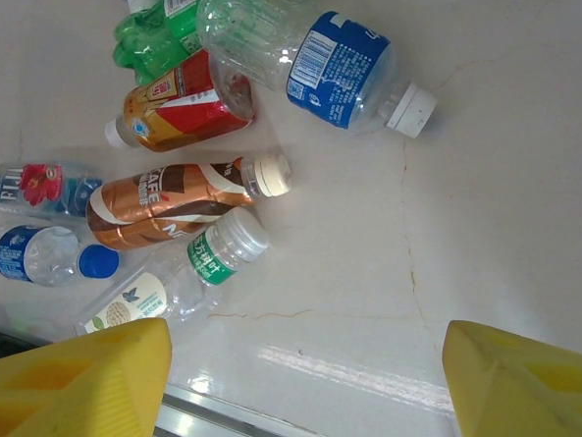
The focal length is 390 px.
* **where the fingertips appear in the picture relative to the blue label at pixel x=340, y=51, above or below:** below
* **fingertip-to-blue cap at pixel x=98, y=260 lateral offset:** 7.3 inches to the left
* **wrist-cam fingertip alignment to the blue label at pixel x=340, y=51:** 0.7 inches to the right, 1.9 inches up
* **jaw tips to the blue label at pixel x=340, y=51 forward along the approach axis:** 6.8 inches
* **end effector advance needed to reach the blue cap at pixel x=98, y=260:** 8.3 inches
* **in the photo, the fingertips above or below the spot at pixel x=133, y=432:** above
